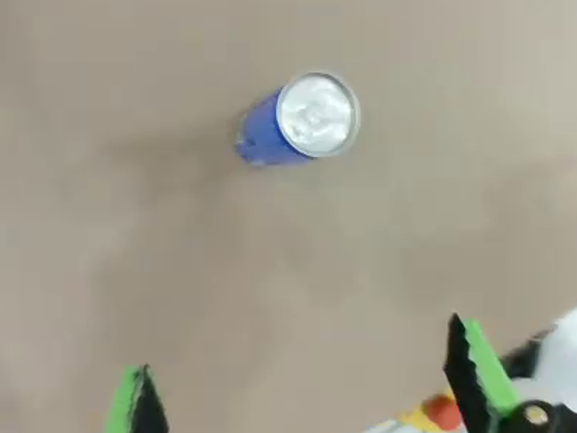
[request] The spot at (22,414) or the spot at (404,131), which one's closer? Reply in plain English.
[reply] Of the two, the spot at (404,131) and the spot at (22,414), the one nearest the camera is the spot at (22,414).
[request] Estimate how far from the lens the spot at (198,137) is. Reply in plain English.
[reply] The spot at (198,137) has a depth from the camera of 41.2 cm.
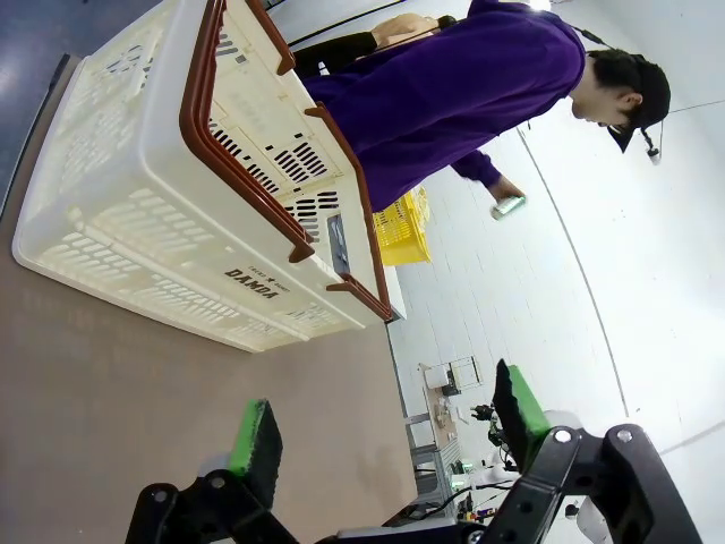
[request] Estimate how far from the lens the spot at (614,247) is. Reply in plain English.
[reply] The spot at (614,247) has a depth from the camera of 384.6 cm.
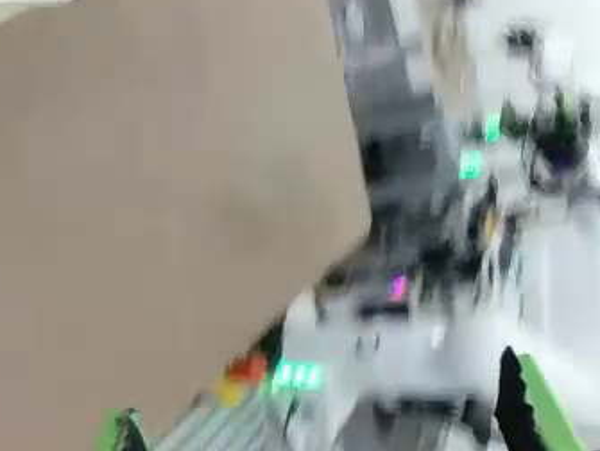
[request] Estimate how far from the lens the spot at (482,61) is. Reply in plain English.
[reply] The spot at (482,61) has a depth from the camera of 374.0 cm.
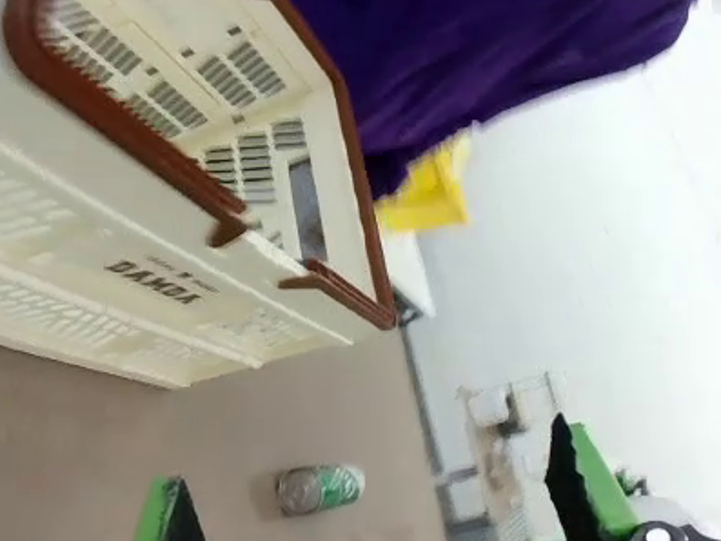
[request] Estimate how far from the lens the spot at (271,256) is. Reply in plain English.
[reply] The spot at (271,256) has a depth from the camera of 33.5 cm.
